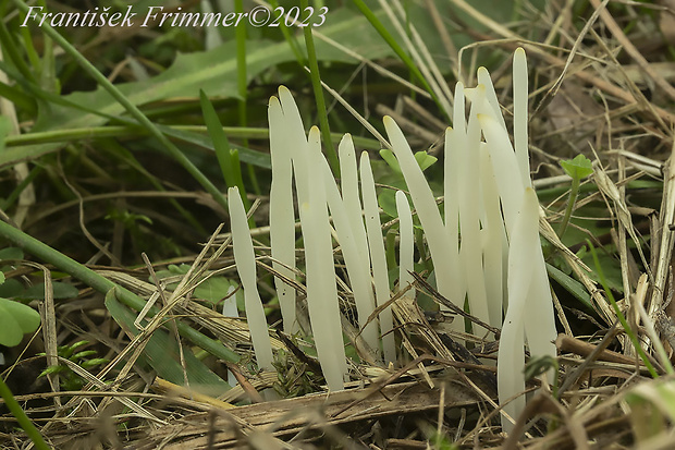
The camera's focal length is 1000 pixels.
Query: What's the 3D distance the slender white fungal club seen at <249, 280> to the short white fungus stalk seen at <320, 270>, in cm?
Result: 1.9 centimetres
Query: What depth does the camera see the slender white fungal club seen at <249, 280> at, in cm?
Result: 22.8 centimetres
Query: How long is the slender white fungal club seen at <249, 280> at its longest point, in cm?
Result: 4.2 centimetres
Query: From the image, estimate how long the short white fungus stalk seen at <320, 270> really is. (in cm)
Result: 5.7 centimetres
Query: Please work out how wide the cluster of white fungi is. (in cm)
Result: 6.7 centimetres
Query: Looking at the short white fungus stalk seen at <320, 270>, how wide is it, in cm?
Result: 0.6 centimetres
